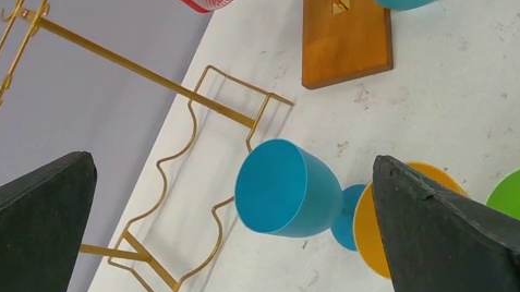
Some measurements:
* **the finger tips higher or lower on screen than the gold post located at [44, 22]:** Lower
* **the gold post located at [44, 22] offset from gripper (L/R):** Left by 19.7 cm
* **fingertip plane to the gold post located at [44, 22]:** 27.2 cm
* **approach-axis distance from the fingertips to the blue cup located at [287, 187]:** 15.7 cm
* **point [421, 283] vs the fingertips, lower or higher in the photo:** Lower
